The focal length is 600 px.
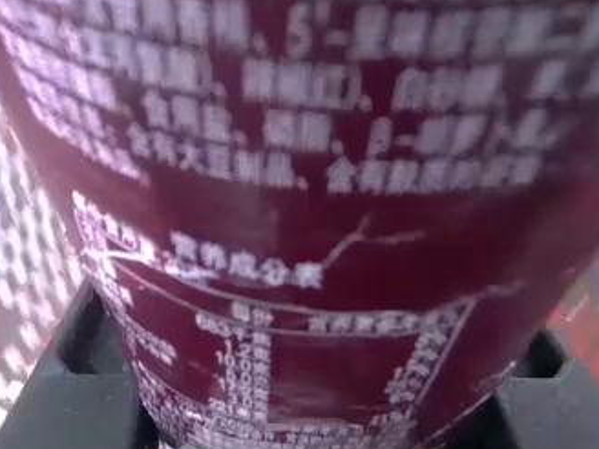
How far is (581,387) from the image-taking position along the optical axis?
3.52 inches

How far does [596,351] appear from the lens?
248mm

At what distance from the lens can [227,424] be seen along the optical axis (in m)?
0.07

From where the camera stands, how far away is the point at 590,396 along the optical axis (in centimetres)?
8.8

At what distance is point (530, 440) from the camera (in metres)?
0.08
